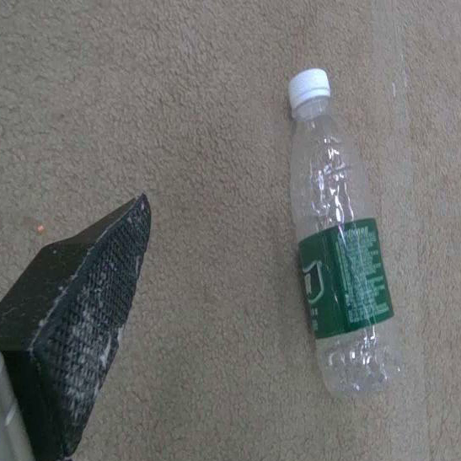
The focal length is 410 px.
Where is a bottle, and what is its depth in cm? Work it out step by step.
Location: (347, 293)
Endpoints: (297, 238), (375, 223)
Size in pixels = √((375 - 297)² + (238 - 223)²) = 79 px
True size ≈ 5.4 cm
Distance from the camera = focal length · true size / size in pixels = 410 · 5.4 / 79 = 28.0 cm
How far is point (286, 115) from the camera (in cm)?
32.4
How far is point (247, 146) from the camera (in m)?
0.30
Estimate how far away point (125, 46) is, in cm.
25.9
